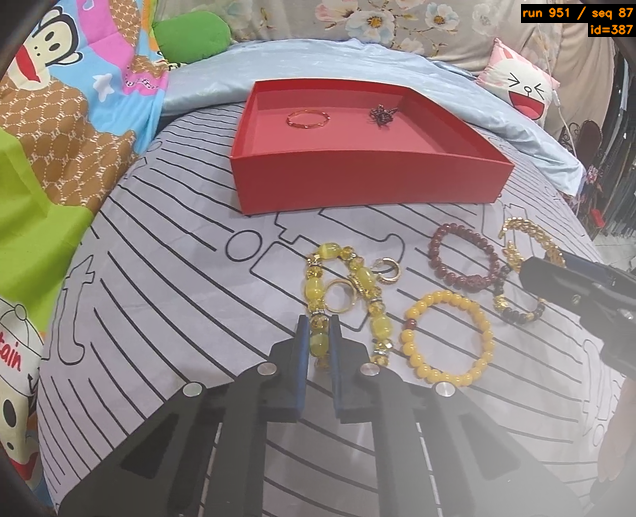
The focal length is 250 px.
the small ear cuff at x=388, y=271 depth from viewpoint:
0.152 m
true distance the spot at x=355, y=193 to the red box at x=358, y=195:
0.003 m
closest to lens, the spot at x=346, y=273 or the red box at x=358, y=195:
the spot at x=346, y=273
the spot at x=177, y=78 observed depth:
0.367 m
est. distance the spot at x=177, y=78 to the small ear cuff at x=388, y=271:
0.585 m
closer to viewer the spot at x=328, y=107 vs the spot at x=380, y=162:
the spot at x=380, y=162
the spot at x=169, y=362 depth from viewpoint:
0.108 m
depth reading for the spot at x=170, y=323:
0.121 m
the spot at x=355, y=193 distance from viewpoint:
0.170 m
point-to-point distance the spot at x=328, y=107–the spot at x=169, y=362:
0.363 m
